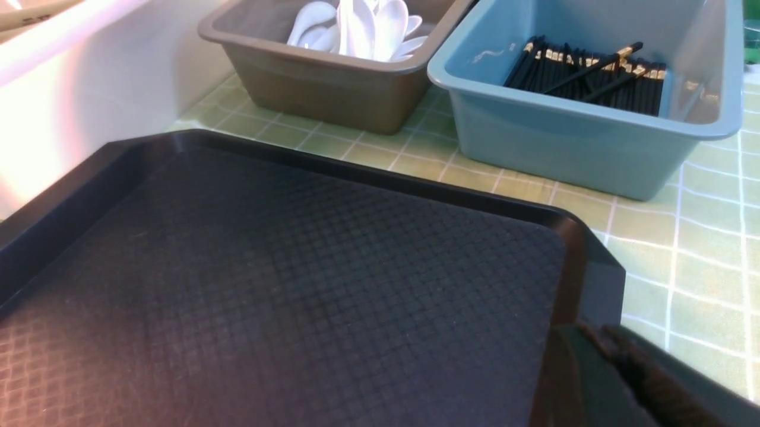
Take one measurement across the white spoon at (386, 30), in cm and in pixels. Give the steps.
Physical size ≈ 3.2 cm
Endpoints: (375, 30), (405, 31)
Apparent size = √((405 − 375)² + (31 − 30)²) = 30 px
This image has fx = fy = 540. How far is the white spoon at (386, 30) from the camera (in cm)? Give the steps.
Distance = focal length × physical size ÷ apparent size = 540 × 3.2 ÷ 30 = 57.6 cm
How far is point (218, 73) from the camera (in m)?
0.601
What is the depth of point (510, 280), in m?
0.379
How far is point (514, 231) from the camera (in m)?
0.415
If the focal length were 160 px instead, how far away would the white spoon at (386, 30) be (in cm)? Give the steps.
Distance = focal length × physical size ÷ apparent size = 160 × 3.2 ÷ 30 = 17.1 cm
